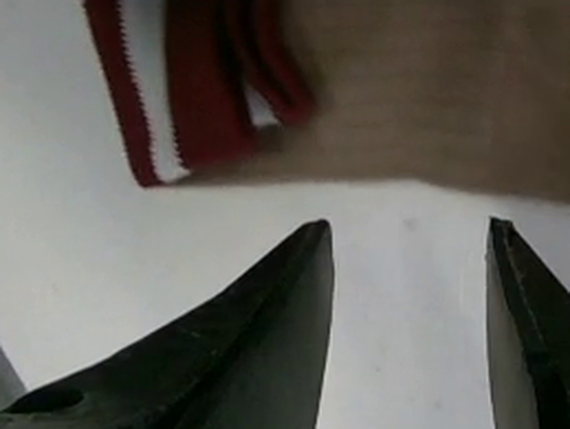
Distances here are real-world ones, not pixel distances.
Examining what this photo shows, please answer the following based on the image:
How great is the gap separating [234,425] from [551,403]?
0.032 metres

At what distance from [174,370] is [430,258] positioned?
0.454 ft

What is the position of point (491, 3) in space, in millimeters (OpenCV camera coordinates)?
(46, -47, 185)

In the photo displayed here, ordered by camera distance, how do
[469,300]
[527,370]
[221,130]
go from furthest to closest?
[469,300] → [221,130] → [527,370]

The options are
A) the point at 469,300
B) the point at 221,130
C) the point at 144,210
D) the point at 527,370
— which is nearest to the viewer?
the point at 527,370

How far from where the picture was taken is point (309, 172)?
0.718 ft

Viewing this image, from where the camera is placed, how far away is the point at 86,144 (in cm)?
24.2

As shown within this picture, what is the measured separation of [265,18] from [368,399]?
0.364 feet

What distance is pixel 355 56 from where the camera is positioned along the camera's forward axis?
7.76 inches

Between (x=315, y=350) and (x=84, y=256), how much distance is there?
0.130m

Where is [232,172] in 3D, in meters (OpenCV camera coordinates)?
(-0.013, -0.011, 0.228)

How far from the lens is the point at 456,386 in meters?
0.233

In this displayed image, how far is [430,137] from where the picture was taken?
203mm

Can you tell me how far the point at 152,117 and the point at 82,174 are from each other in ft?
0.141

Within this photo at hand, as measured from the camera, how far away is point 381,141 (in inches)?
8.15

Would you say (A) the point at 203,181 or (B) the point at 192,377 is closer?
(B) the point at 192,377

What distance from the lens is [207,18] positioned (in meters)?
0.193

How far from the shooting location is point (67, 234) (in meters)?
0.256

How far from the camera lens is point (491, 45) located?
18.7cm

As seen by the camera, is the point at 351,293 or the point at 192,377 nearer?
the point at 192,377

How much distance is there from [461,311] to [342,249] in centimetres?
3.5

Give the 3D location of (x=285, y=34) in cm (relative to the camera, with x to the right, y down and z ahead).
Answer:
(0.0, -4.1, 19.9)

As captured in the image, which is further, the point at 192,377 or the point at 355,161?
the point at 355,161
